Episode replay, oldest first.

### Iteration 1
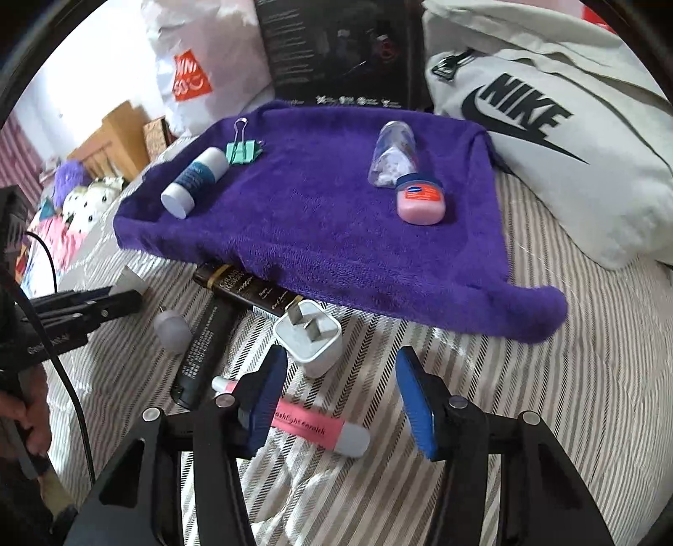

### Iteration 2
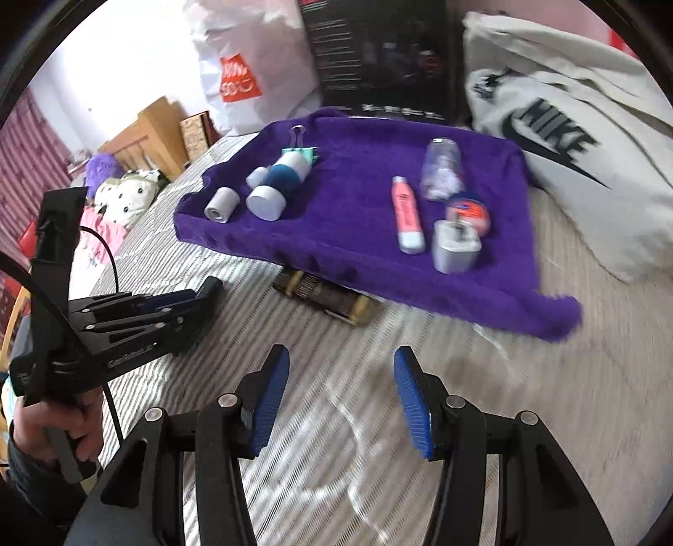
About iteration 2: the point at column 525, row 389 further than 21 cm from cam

nope

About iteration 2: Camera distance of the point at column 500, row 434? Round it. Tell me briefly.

6 cm or so.

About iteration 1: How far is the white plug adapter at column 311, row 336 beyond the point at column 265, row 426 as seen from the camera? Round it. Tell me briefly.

Estimated 4 cm.

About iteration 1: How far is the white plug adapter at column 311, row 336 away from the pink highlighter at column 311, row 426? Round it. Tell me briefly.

My estimate is 4 cm.

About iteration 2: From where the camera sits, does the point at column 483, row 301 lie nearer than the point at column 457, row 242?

yep

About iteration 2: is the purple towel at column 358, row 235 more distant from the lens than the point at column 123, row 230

nope

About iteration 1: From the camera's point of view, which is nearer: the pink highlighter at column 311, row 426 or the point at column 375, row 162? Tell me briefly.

Looks like the pink highlighter at column 311, row 426.

